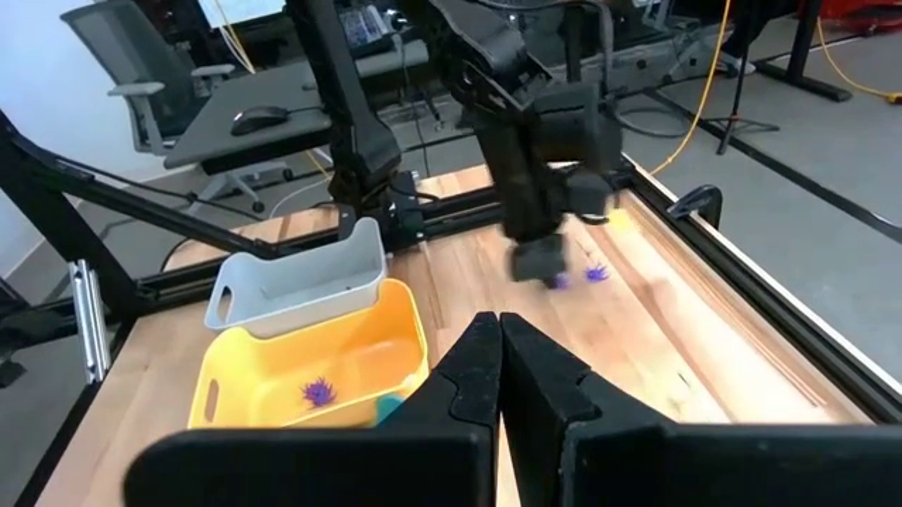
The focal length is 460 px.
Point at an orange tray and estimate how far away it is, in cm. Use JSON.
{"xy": [358, 351], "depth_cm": 48.8}
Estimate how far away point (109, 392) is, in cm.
52.6
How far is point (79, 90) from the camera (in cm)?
260.6
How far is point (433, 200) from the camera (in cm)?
70.9
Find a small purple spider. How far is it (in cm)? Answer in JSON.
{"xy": [317, 392], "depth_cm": 46.5}
